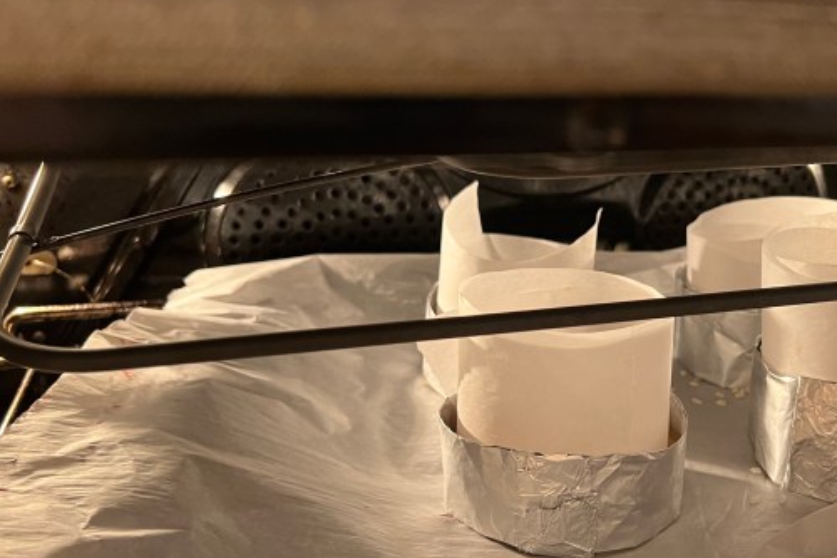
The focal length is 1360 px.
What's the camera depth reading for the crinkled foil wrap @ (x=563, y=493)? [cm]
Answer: 48.8 centimetres
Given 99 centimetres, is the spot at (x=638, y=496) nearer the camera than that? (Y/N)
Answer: Y
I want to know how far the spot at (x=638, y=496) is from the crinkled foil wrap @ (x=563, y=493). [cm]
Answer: 2.9 centimetres
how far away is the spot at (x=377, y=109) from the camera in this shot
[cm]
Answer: 26.6 centimetres
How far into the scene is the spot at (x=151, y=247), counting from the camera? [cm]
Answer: 68.6 centimetres
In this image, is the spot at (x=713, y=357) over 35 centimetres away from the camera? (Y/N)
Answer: Y
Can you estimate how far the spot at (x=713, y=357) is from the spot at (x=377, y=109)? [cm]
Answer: 39.2 centimetres
